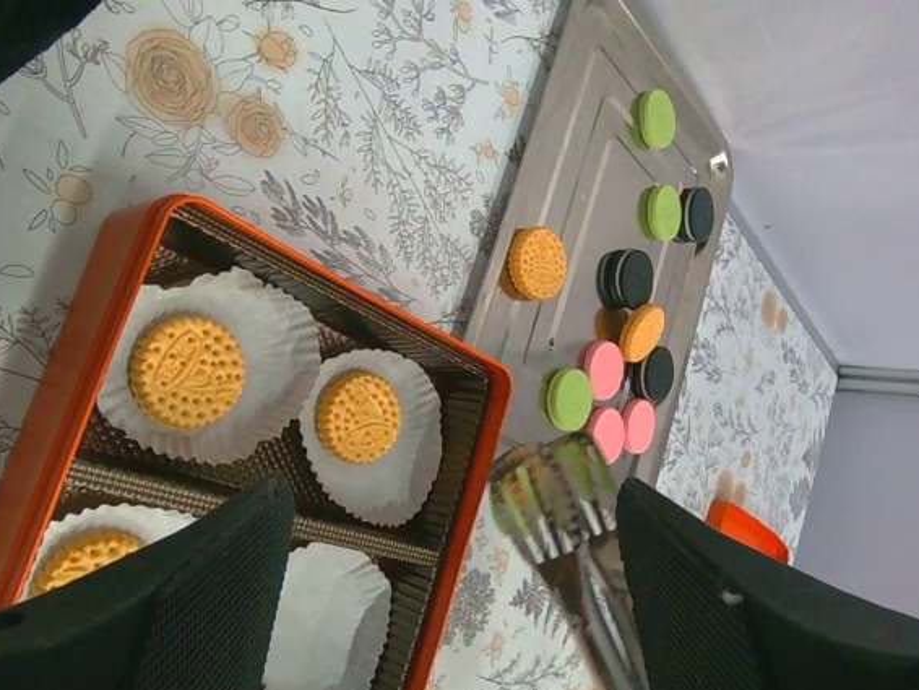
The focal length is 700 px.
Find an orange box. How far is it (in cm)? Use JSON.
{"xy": [81, 470], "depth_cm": 24.3}
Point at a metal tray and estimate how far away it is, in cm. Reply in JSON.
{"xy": [590, 169], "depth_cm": 50.4}
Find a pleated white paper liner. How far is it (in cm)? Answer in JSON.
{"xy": [379, 487], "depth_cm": 37.6}
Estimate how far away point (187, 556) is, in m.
0.099
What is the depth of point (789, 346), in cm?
80.0
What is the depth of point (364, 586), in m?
0.373
